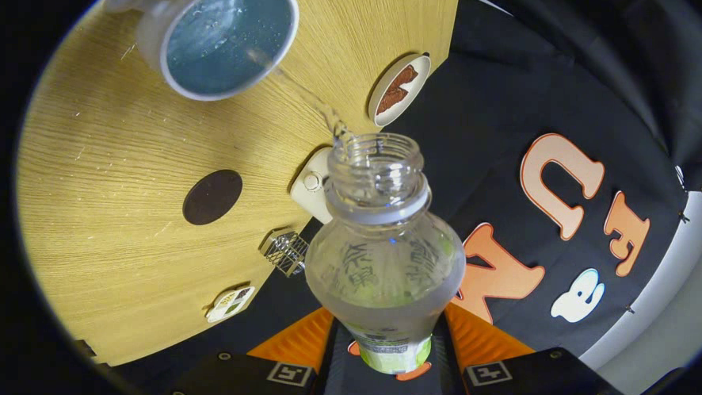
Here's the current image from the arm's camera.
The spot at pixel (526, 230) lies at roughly 24 in from the camera.
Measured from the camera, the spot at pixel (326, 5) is 8 in away.
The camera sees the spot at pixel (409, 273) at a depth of 3 in.
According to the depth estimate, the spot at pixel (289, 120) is 14 in from the camera.
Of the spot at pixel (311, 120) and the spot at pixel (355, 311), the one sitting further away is the spot at pixel (311, 120).
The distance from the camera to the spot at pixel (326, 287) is 4 in.
